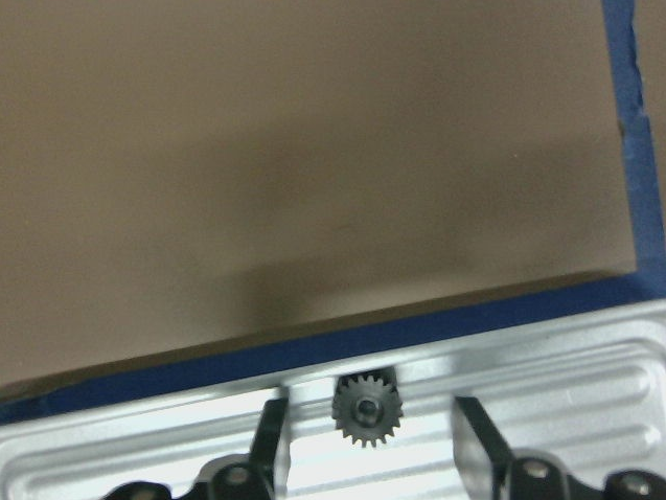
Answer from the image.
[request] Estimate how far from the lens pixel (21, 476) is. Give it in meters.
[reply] Approximately 0.162 meters
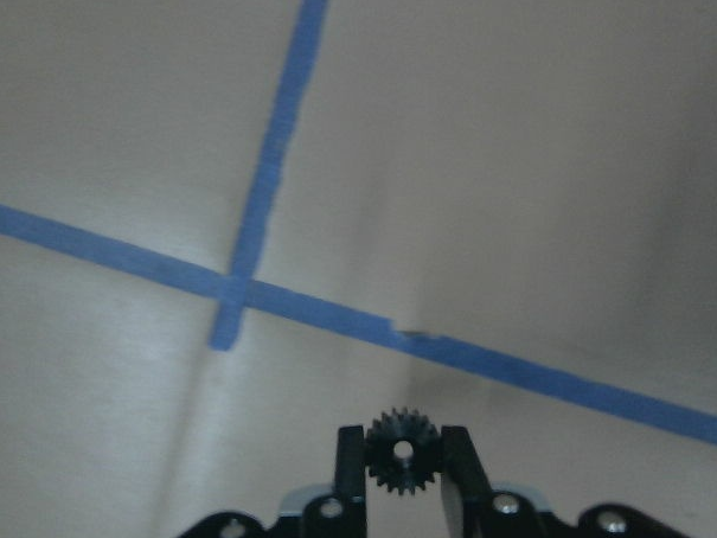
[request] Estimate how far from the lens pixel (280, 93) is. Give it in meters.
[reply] Approximately 0.188 meters
